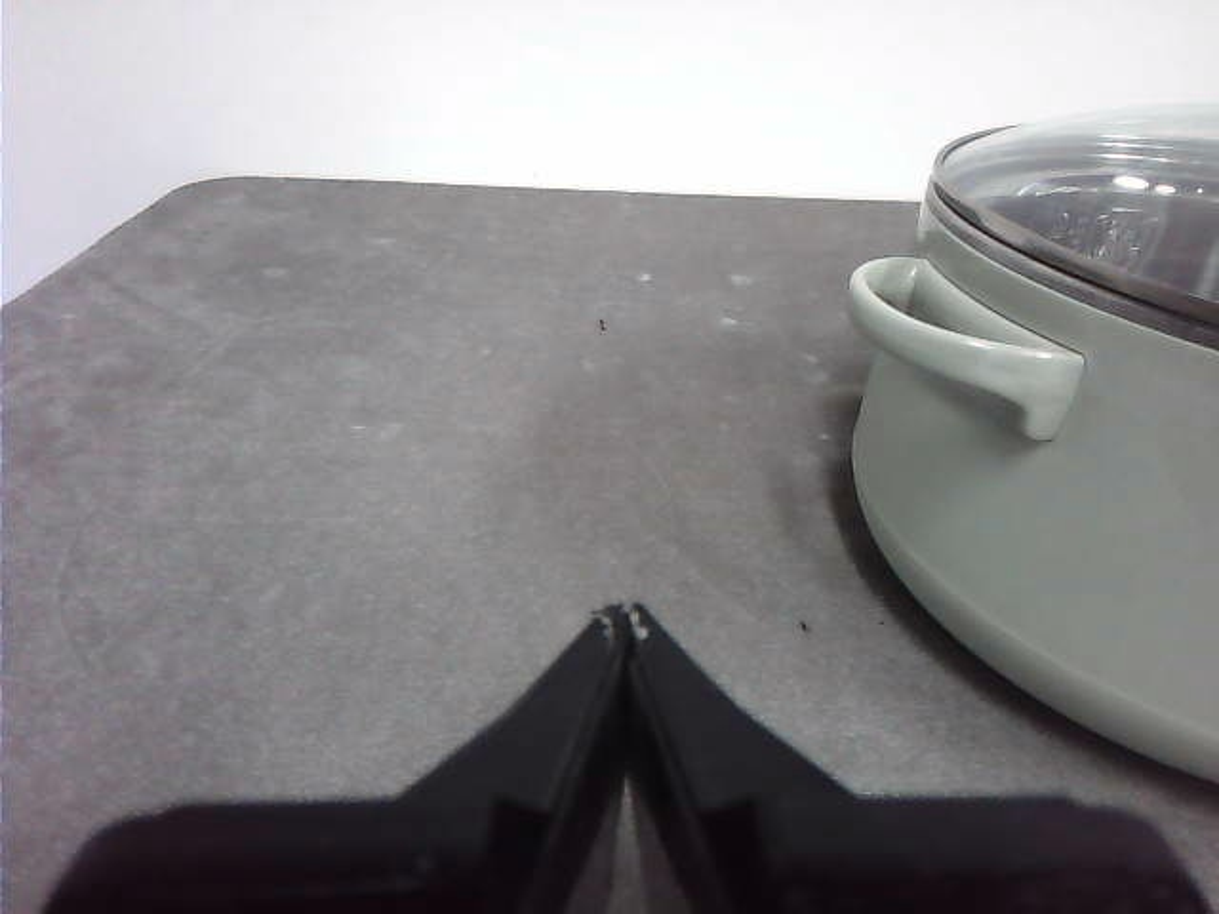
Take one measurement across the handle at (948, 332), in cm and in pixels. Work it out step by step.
True span ~ 6.7 cm
Endpoints: (854, 274), (1067, 405)
Span in pixels = sqrt((1067 - 854)**2 + (405 - 274)**2) = 250 px
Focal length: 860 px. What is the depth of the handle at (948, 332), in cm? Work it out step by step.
Distance = focal length * true span / span in pixels = 860 * 6.7 / 250 = 23.0 cm
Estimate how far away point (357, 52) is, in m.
0.699
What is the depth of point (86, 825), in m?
0.231
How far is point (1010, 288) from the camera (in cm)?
23.2
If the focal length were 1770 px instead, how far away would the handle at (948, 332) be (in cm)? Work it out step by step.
Distance = focal length * true span / span in pixels = 1770 * 6.7 / 250 = 47.4 cm
